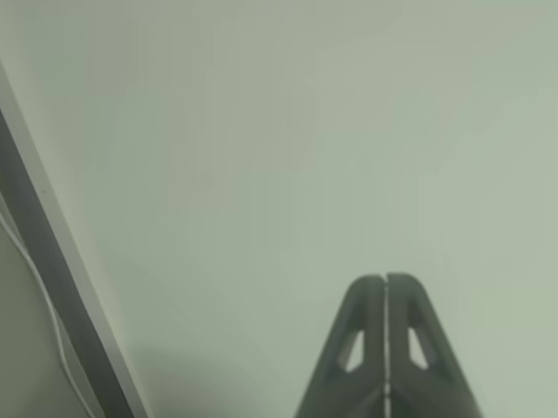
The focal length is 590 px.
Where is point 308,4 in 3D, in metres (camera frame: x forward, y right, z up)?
(0.610, 0.033, 0.206)

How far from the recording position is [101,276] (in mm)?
843

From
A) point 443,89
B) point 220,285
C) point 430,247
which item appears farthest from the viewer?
point 220,285

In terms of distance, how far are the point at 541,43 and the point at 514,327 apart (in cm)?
37.2

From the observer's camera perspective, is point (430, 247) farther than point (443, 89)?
Yes

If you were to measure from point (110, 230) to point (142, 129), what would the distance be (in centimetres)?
15.6

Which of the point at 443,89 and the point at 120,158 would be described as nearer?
the point at 443,89

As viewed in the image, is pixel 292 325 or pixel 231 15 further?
pixel 292 325

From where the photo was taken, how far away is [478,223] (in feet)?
2.22

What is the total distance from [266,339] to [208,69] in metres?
0.38

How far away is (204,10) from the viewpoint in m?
0.64

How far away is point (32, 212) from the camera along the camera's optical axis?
2.622ft

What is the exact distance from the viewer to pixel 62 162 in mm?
768

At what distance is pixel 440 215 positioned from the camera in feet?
2.25

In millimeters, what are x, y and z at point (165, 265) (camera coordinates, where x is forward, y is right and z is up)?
(812, -143, -76)

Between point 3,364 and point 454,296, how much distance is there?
56.1cm

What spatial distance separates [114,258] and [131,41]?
292mm

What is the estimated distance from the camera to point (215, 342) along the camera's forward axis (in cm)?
86.2

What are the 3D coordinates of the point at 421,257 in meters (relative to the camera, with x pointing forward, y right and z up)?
(0.716, 0.179, -0.060)

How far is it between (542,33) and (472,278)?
307mm

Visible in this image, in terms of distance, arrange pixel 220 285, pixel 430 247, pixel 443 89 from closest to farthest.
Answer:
pixel 443 89
pixel 430 247
pixel 220 285

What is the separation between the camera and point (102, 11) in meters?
0.67

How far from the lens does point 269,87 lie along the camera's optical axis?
2.171 ft
